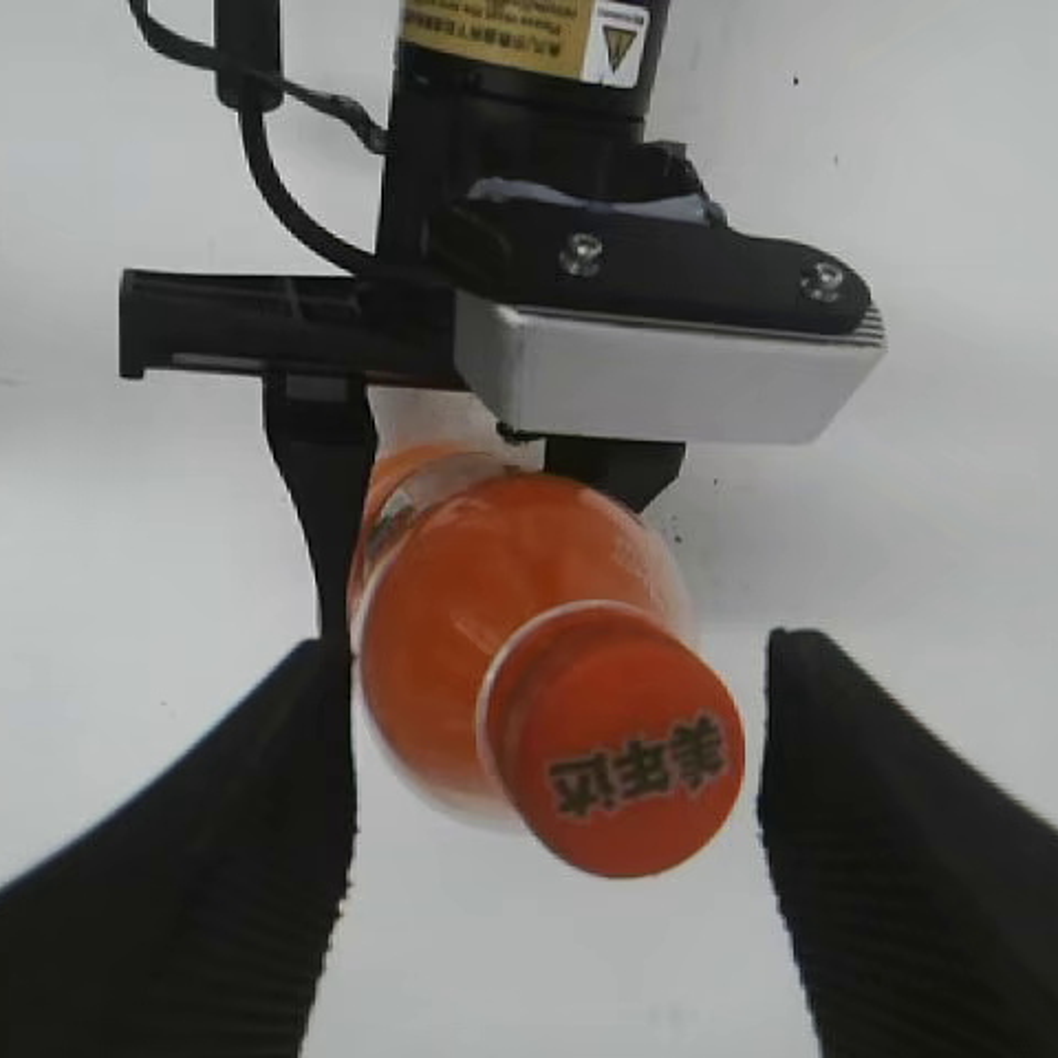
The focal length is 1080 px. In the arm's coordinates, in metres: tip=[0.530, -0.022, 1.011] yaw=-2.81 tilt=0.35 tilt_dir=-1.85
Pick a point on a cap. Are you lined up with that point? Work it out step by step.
Cap: at (618, 761)
Going straight down, the gripper lands at: (462, 551)
Offset right in the picture ≈ 0.015 m
Offset up in the picture ≈ -0.018 m
Picture right, in the arm's axes = (cos(yaw), sin(yaw)) = (cos(-2.81), sin(-2.81)) = (-0.946, -0.326)
Picture up, in the arm's axes = (-sin(yaw), cos(yaw)) = (0.326, -0.946)
Move = offset right × picture right + offset up × picture up = 0.015 × (-0.946, -0.326) + (-0.018) × (0.326, -0.946) = (-0.020, 0.012) m
New position = tip + move = (0.530, -0.022) + (-0.020, 0.012) = (0.510, -0.010) m
Distance to move = √((-0.020)² + 0.012²) = 0.023 m
Lined up (within 0.02 m)? 0.023 ≥ 0.02, so no
